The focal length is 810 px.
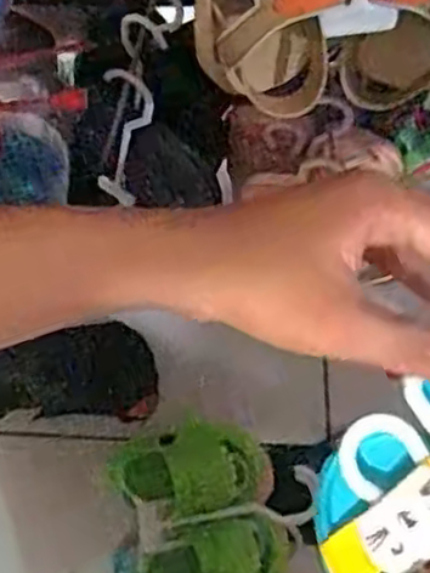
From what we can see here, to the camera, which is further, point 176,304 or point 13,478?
point 13,478

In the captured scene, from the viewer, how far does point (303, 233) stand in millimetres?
331

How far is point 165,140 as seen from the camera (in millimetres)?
679

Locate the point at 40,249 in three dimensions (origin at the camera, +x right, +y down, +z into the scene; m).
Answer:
(-0.071, -0.015, 0.325)

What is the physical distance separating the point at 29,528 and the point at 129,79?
1.624 feet

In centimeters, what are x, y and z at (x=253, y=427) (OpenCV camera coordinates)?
(3.7, 14.1, 87.6)

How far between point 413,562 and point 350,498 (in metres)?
0.042

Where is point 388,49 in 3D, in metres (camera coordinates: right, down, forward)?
(0.101, -0.138, 0.467)

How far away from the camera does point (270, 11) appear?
410 millimetres

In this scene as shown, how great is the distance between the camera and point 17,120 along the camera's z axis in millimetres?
623

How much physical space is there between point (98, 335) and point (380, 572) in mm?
574

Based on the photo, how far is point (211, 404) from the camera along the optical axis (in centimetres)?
87.7

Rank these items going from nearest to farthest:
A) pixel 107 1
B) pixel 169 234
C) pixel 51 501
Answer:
pixel 169 234 < pixel 107 1 < pixel 51 501

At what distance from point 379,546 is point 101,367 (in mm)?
564

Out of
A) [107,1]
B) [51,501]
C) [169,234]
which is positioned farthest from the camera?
[51,501]

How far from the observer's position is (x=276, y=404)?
876 mm

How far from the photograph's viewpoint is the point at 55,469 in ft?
2.832

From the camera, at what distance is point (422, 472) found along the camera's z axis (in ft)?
1.136

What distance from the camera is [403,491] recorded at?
34.7 cm

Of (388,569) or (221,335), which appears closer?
(388,569)

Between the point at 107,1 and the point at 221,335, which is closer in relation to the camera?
the point at 107,1

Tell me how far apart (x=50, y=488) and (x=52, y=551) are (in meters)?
0.058

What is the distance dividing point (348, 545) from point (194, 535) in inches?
15.59
